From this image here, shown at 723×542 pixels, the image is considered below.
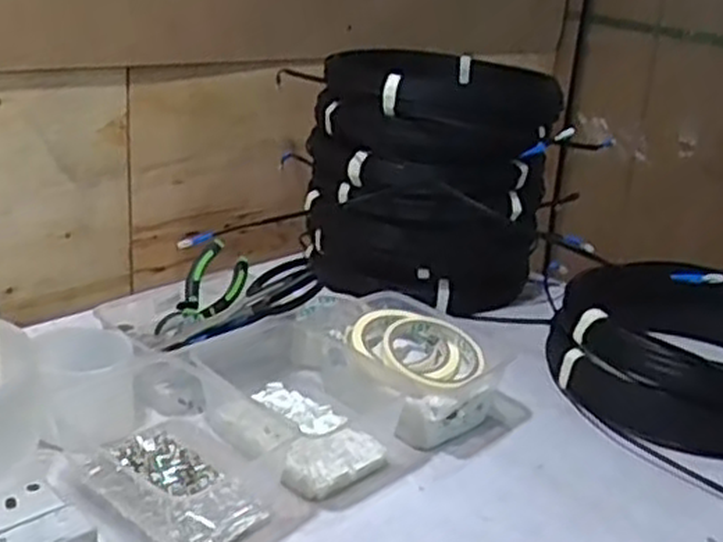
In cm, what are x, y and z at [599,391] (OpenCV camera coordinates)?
(22.0, 11.1, 77.7)

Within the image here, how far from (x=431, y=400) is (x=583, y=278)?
24.9 cm

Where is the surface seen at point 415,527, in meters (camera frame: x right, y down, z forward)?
(0.040, 0.190, 0.622)

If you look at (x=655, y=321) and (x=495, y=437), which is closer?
(x=495, y=437)

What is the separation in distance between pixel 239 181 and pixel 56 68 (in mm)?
316

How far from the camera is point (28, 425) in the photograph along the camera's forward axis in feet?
2.023

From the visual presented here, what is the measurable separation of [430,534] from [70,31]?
0.669 metres

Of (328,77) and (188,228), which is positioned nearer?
(328,77)

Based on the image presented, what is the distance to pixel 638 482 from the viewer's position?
0.677m

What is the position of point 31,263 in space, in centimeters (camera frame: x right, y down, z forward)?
(-38.9, -0.9, 99.0)

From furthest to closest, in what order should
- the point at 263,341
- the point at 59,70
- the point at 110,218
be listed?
1. the point at 110,218
2. the point at 59,70
3. the point at 263,341

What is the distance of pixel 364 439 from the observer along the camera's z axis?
2.284 feet

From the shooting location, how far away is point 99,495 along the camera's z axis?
0.600 meters

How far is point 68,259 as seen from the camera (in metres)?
1.030

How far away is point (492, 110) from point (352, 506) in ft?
1.902

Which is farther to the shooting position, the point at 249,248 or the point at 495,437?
the point at 249,248

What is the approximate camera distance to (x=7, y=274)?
3.183 ft

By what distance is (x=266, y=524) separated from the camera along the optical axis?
0.612 metres

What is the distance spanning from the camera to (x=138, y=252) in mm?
1102

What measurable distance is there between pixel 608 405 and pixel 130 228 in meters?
0.634

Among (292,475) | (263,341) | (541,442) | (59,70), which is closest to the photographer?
(292,475)

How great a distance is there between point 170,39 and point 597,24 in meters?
0.919

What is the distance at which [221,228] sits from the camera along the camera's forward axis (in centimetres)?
119.0
